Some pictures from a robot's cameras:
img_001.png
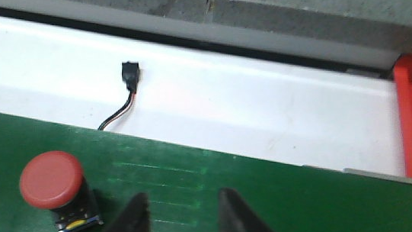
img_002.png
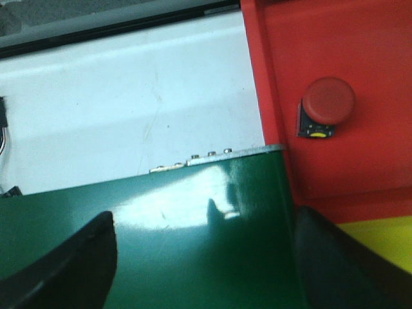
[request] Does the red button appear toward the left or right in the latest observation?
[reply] right
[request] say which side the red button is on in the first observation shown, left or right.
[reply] left
